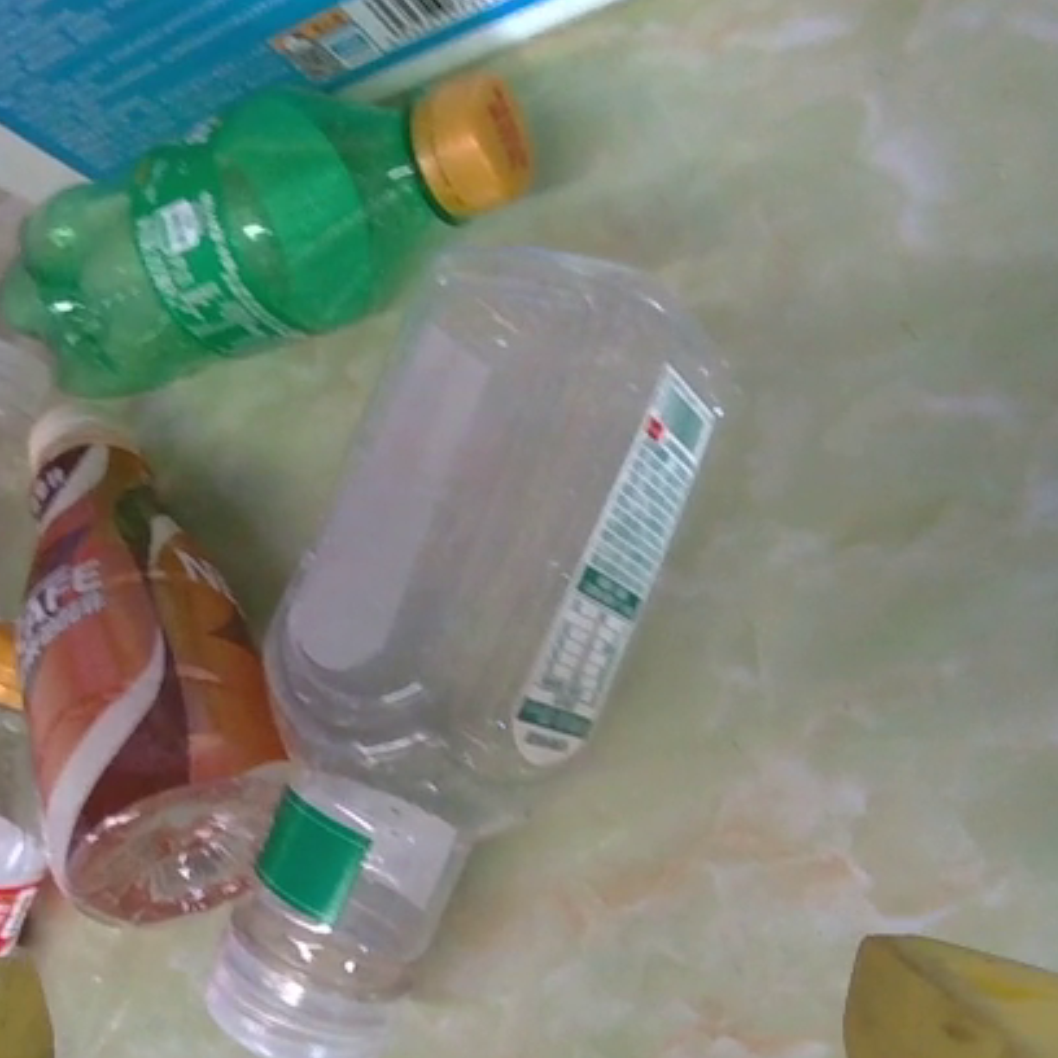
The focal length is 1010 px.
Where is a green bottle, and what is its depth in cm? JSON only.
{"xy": [273, 229], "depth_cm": 24.3}
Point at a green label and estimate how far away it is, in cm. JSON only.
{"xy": [180, 234], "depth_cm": 25.0}
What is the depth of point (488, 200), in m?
0.237
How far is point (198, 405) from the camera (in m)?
0.320
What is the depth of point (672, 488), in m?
0.196
